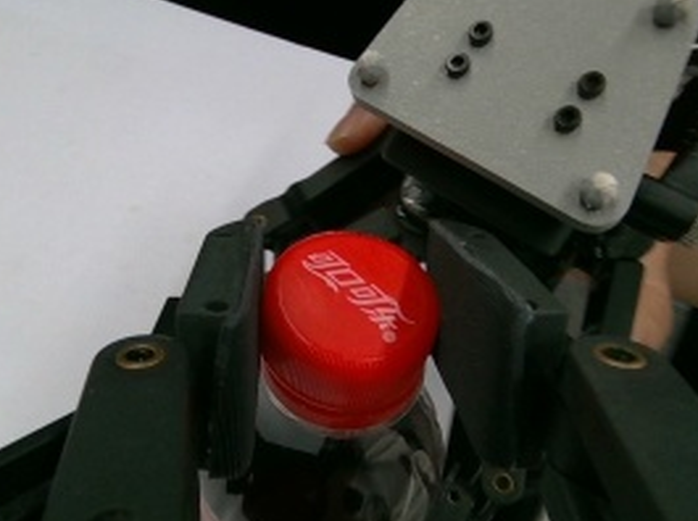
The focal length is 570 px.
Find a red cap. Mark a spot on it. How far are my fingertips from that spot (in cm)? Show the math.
Where the fingertips would meet: pixel (356, 273), depth ≈ 11.2 cm
Red cap: pixel (349, 296), depth ≈ 9.4 cm
Forward = object depth − fingertip depth = 9.4 − 11.2 = -1.8 cm
Right of the fingertips ≈ -0.3 cm
Down from the fingertips ≈ 0.3 cm
Distance = √(forward² + right² + down²) = √((-1.8)² + (-0.3)² + 0.3²) = 1.8 cm
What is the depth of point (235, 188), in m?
0.40
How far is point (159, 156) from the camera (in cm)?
41.0
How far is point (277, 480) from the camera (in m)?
0.10
